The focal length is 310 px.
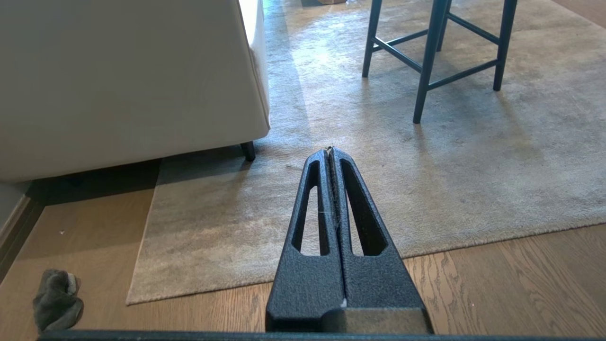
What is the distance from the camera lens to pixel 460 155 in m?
0.991

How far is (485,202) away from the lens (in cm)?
86.9

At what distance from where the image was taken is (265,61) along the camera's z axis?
1.069m

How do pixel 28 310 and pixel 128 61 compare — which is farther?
pixel 28 310

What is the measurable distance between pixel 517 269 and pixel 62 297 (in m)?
1.158

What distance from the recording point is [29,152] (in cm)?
86.4

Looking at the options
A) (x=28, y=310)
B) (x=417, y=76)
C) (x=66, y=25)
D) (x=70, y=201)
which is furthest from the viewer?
(x=417, y=76)

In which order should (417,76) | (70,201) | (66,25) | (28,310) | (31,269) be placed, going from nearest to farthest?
(66,25)
(28,310)
(31,269)
(70,201)
(417,76)

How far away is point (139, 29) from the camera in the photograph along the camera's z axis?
26.08 inches

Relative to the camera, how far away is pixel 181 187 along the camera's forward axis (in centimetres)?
104.0

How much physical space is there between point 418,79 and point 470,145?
0.407 metres

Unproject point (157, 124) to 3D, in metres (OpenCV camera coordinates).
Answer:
(-0.410, -0.140, 0.851)

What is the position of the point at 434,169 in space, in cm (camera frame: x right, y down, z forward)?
(41.4, -1.4, 96.6)

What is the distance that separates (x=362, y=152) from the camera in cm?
105.0

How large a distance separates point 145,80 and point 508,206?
1.026 m

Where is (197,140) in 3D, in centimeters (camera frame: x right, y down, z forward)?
(-32.0, -10.0, 91.3)

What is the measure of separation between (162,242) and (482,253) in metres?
0.887

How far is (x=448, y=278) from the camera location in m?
0.747

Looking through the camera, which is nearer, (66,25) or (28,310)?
(66,25)

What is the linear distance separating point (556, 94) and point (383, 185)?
0.803 meters

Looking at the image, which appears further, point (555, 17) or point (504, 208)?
point (555, 17)

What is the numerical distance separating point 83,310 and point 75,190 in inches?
19.31

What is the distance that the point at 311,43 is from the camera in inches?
62.99
